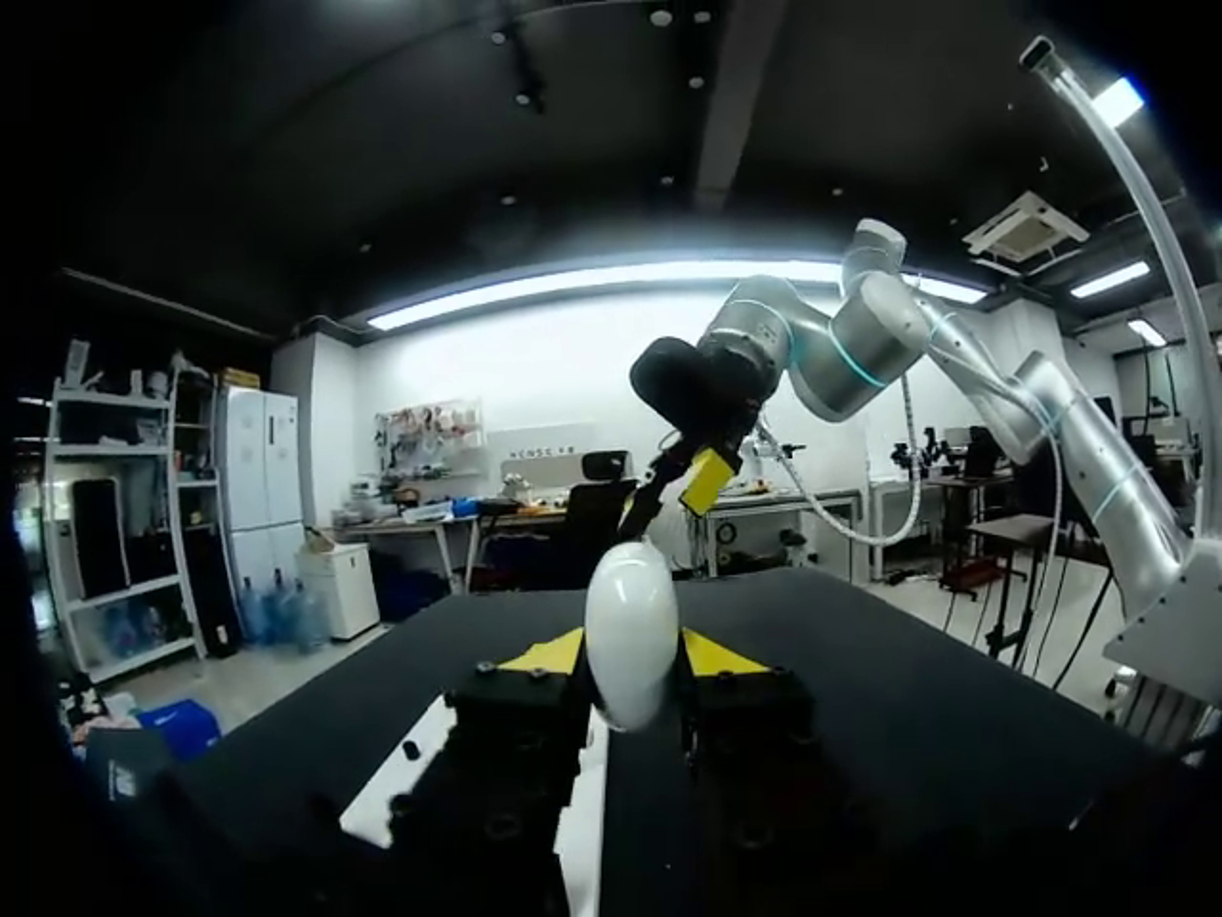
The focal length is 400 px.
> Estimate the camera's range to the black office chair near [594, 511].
Roughly 79.8 inches
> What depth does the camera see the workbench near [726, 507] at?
Roughly 87.0 inches
